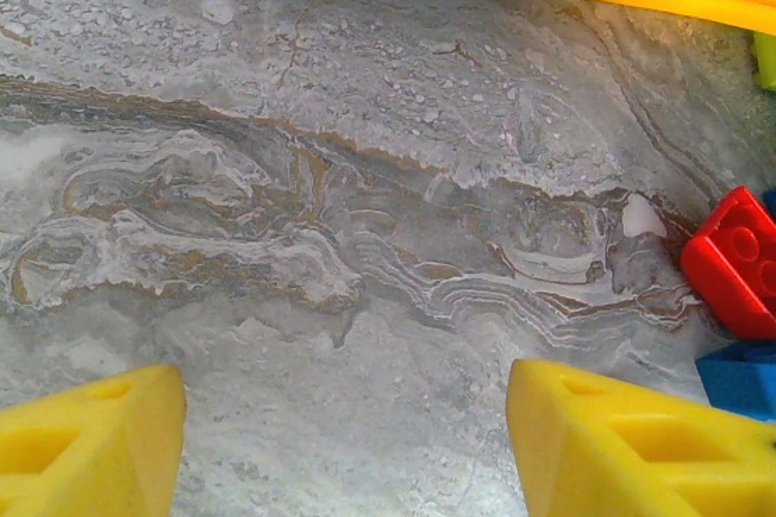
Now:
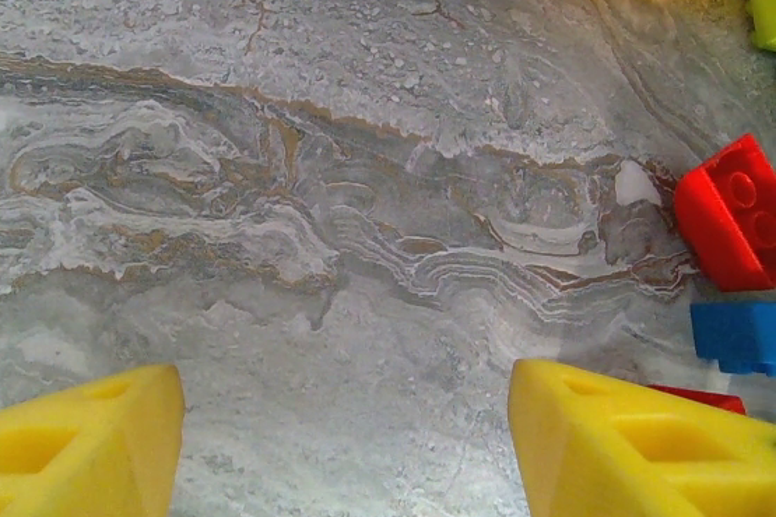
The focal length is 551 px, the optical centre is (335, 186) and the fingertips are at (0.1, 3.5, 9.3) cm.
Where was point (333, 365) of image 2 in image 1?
[353, 381]
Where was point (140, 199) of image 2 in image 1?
[179, 221]
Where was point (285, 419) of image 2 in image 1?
[308, 431]
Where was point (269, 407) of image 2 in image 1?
[293, 419]
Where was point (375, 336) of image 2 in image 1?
[393, 355]
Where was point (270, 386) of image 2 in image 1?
[294, 399]
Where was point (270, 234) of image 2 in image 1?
[297, 256]
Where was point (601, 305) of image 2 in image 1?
[608, 332]
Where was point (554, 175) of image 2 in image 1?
[564, 207]
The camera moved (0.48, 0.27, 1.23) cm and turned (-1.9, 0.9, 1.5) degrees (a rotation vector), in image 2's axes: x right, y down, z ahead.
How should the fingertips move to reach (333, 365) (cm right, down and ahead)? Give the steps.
Same point in image 1: (353, 381)
Lens distortion: small
Corrected for the turn = (353, 381) rotated by (1.9, -0.9, -1.5) degrees = (349, 360)
Parallax in x = 349 - 333 = 16 px
Pixels from centre = 349 - 335 = 14 px
Depth = (focal length × move right - pixels from centre × move ahead) / parallax = (551 × 0.48 - 14 × 1.23) / 16 = (264.48 - 17.22) / 16 = 247.26 / 16 = 15.5 cm
Right of the camera = (x - centre x) × depth / focal length = (333 - 335) × 15.5 / 551 = -0.1 cm
Down from the camera = (y - centre y) × depth / focal length = (365 - 186) × 15.5 / 551 = 5.0 cm
Offset = (right, down, depth) - fingertips = (-0.1, 5.0, 15.5) - (0.1, 3.5, 9.3) = (-0.2, 1.5, 6.2) cm
Between the fingers? no
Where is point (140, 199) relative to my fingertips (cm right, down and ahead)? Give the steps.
Same point in image 1: (179, 221)
Lens distortion: small
Corrected for the turn = (179, 221) rotated by (1.9, -0.9, -1.5) degrees = (171, 207)
Parallax in x = 171 - 140 = 31 px
Pixels from centre = 171 - 335 = -164 px
Depth = (focal length × move right - pixels from centre × move ahead) / parallax = (551 × 0.48 - (-164) × 1.23) / 31 = (264.48 - (-201.72)) / 31 = 466.2 / 31 = 15.0 cm
Right of the camera = (x - centre x) × depth / focal length = (140 - 335) × 15.0 / 551 = -5.3 cm
Down from the camera = (y - centre y) × depth / focal length = (199 - 186) × 15.0 / 551 = 0.4 cm
Offset = (right, down, depth) - fingertips = (-5.3, 0.4, 15.0) - (0.1, 3.5, 9.3) = (-5.4, -3.1, 5.7) cm
Between the fingers? no
